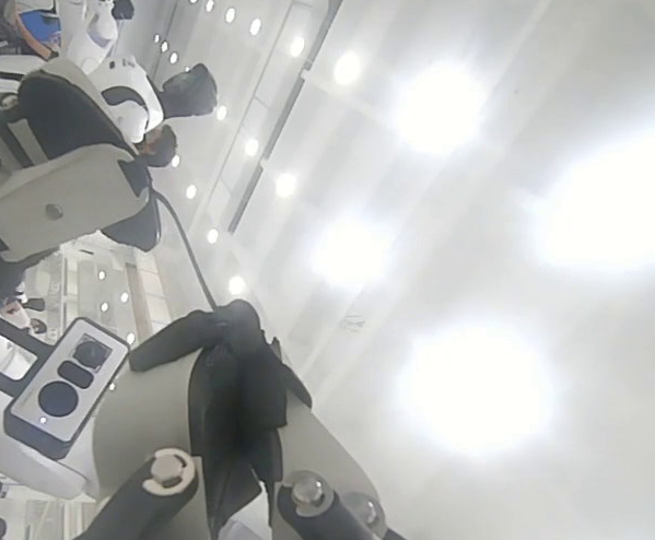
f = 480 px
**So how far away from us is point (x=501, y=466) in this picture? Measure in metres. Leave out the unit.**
4.13

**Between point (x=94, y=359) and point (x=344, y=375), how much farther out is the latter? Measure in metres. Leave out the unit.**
5.27

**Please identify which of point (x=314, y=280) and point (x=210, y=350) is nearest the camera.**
point (x=210, y=350)

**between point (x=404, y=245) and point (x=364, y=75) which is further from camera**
point (x=364, y=75)

